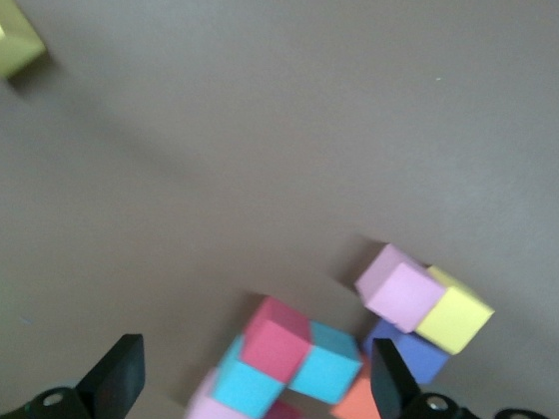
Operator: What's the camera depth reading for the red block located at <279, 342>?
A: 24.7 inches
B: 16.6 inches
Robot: B
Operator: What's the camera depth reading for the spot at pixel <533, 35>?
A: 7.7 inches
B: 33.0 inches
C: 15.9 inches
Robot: C
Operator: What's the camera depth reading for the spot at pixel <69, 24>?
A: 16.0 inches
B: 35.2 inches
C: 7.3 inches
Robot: A
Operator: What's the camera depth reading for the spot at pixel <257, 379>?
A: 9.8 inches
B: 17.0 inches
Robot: B
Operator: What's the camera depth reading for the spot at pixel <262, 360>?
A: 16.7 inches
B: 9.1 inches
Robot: A
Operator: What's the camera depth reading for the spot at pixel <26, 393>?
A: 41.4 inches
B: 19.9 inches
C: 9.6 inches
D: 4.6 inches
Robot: B
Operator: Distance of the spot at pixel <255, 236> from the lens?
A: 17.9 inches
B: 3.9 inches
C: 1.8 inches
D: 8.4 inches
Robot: A
